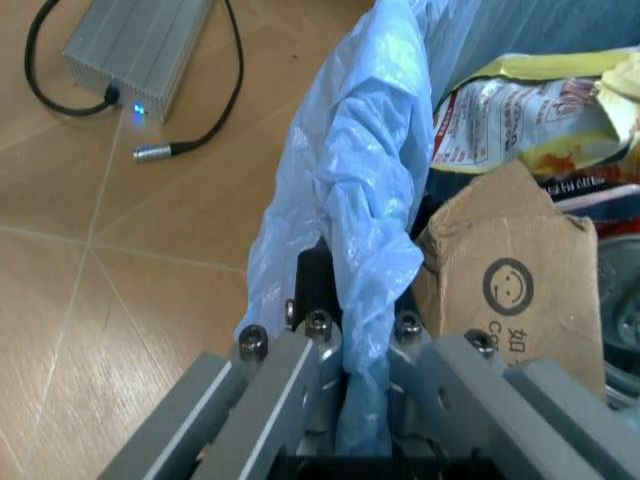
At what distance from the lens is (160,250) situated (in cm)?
46.3

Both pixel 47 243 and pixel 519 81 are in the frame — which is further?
pixel 47 243

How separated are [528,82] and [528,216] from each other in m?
0.04

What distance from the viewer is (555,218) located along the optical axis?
83 millimetres

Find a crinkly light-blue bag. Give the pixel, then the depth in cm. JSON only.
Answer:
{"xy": [364, 180], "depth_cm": 7.7}

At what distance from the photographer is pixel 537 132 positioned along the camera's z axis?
0.309ft

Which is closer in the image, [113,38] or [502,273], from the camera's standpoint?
[502,273]

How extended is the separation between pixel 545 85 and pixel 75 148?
0.56 meters

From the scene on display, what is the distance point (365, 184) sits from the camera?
0.254 ft

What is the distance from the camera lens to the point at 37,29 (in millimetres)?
495

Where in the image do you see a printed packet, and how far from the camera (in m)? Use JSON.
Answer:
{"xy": [520, 111], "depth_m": 0.099}

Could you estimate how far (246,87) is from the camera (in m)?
0.59

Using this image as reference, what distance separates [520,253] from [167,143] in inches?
20.83

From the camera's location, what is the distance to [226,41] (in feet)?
1.98

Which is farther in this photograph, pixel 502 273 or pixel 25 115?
pixel 25 115

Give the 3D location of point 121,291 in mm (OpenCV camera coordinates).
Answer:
(-262, 51, 432)

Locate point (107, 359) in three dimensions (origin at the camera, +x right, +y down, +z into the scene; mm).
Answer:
(-264, 112, 405)

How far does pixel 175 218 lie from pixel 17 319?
20.2 centimetres

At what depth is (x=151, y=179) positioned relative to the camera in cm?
48.7
